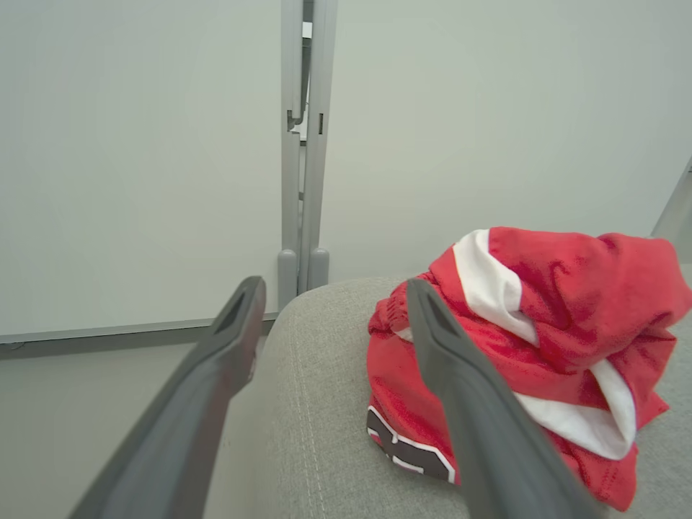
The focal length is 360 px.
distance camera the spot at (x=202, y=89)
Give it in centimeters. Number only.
53.3
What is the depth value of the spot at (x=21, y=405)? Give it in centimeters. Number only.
57.9
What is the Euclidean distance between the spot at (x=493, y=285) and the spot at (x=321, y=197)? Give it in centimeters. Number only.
50.3
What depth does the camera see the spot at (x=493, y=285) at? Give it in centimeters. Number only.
20.5
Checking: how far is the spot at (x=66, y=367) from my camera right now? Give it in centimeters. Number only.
66.3
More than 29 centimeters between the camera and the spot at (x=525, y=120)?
Yes
